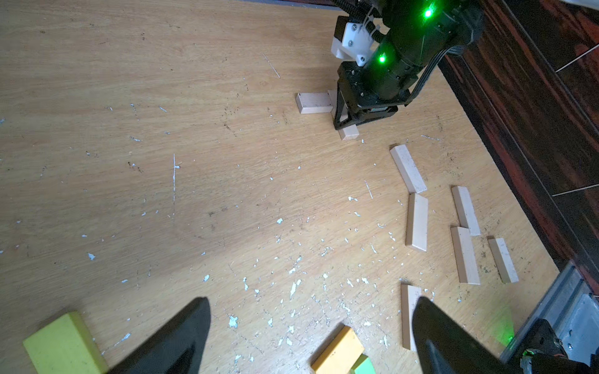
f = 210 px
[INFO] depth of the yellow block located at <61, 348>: 6.7 inches.
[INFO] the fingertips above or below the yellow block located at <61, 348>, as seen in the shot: Above.
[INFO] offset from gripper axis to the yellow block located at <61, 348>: Left: 7.9 inches; down: 3.8 inches.
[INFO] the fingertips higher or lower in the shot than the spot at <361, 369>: Higher.
